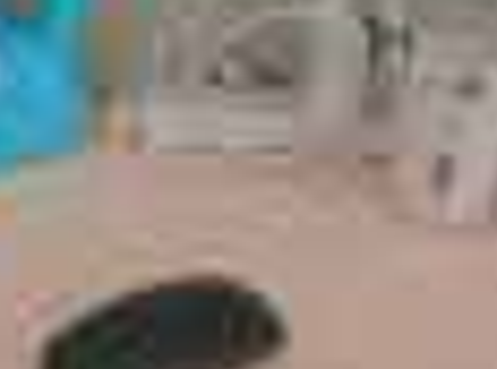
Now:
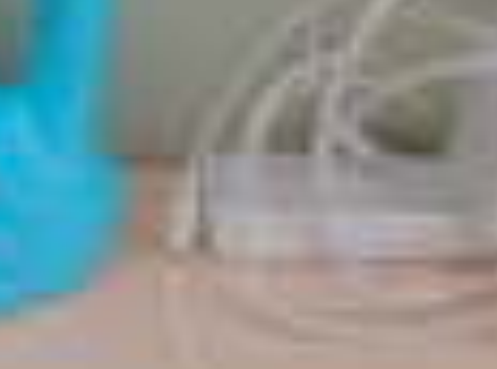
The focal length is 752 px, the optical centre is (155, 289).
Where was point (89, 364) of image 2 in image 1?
[62, 190]
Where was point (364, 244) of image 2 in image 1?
[236, 134]
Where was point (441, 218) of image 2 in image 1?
[284, 117]
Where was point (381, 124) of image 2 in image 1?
[249, 64]
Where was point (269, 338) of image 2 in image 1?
[171, 182]
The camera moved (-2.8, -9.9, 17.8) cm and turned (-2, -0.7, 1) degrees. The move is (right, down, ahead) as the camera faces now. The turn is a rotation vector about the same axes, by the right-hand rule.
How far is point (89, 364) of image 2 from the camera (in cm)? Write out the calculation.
Match in image 1: (62, 190)
Lens distortion: small
Without the rotation = (62, 190) rotated by (2, 0.7, -1) degrees = (69, 165)
Shift in y = 165 - 364 = -199 px
Pixels from centre = 165 - 289 = -124 px
Depth = (focal length * move down - pixels from centre * move ahead) / shift = (752 * (-9.9) - (-124) * 17.8) / (-199) = (-7444.8 - (-2207.2)) / (-199) = -5237.6 / (-199) = 26.3 cm
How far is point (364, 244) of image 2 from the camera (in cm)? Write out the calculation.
Match in image 1: (236, 134)
Lens distortion: too large to triangulate
Depth ≈ 29.4 cm
